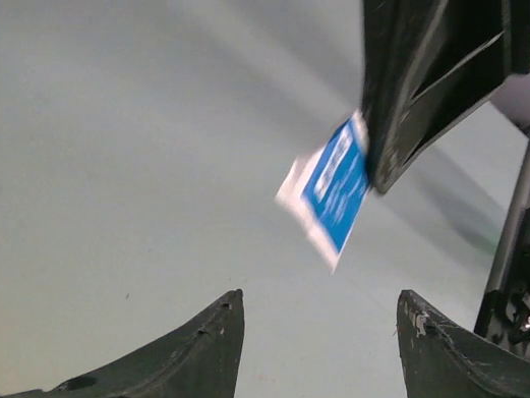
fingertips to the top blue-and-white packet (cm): 3.8
